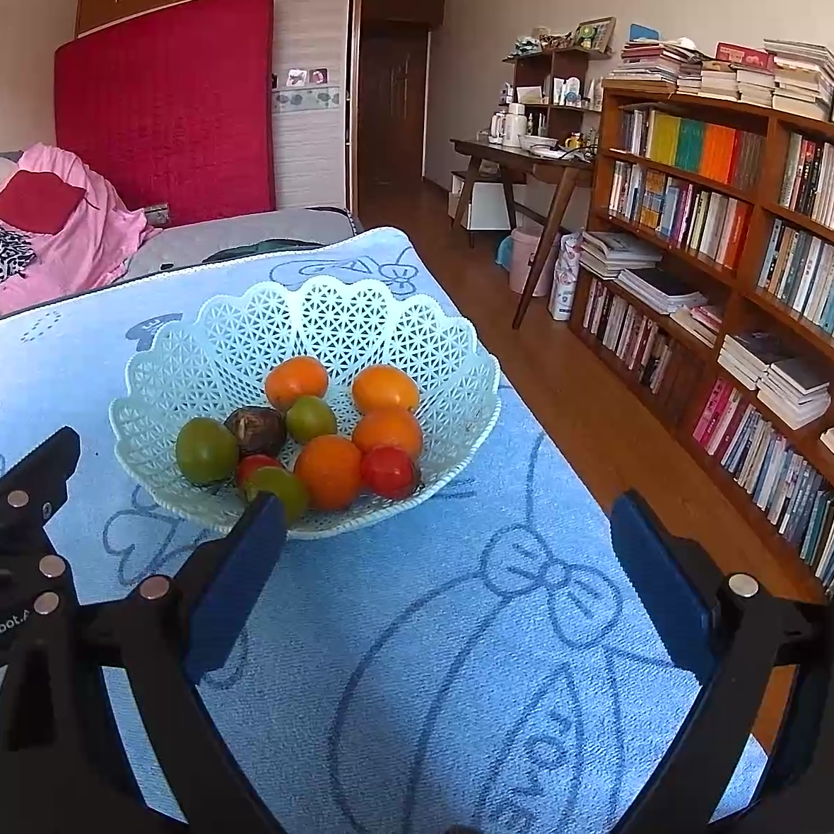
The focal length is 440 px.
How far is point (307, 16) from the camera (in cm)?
226.8
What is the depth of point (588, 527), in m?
0.214
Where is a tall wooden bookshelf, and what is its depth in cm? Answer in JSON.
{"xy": [750, 312], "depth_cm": 103.7}
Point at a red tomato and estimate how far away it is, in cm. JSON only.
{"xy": [388, 471], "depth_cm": 19.3}
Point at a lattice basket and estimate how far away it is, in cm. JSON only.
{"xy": [208, 366], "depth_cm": 26.2}
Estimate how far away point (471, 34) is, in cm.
303.2
